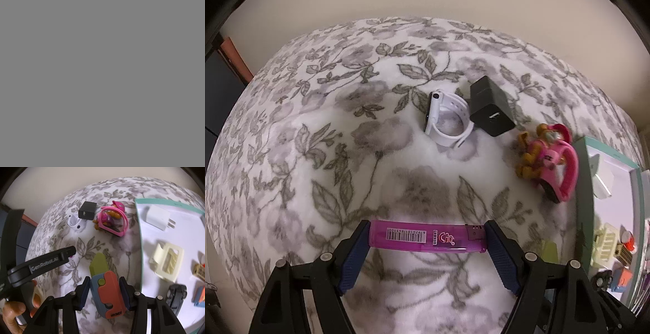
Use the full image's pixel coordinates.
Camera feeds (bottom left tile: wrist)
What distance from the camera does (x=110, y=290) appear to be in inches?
3.72

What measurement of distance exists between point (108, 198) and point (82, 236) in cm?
14.8

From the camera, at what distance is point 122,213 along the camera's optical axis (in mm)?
124

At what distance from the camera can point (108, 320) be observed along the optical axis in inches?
4.51

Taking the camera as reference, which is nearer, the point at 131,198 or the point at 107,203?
the point at 131,198

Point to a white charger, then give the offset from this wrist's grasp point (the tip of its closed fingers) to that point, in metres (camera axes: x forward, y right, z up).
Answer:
(158,219), offset (-0.030, 0.092, 0.102)

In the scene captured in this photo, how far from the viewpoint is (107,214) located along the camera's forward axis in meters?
0.15

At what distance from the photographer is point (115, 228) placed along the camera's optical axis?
0.16 metres

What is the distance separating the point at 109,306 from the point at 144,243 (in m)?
0.11

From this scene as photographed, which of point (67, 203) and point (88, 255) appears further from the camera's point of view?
point (67, 203)

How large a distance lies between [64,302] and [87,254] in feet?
0.40

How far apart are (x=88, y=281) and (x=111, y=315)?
5.9cm

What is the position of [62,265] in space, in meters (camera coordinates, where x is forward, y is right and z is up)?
(0.197, -0.116, -0.023)

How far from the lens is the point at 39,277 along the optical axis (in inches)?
9.72

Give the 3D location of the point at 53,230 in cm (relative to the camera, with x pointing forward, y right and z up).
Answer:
(28.3, -22.3, 11.8)

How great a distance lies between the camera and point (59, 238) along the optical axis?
0.24 m

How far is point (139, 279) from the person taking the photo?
0.12 metres

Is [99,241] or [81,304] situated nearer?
[81,304]
